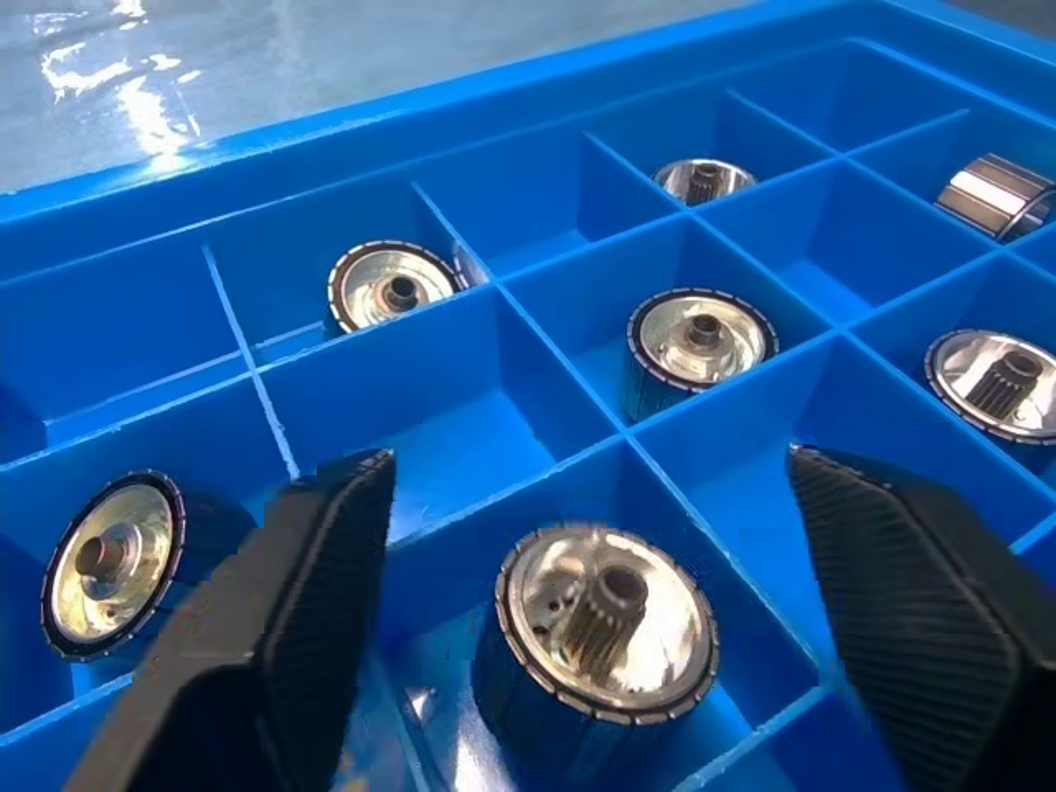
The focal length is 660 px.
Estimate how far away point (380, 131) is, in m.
0.17
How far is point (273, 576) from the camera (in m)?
0.07
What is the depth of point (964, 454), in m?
0.13
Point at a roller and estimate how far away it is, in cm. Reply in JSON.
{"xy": [606, 636], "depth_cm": 9.9}
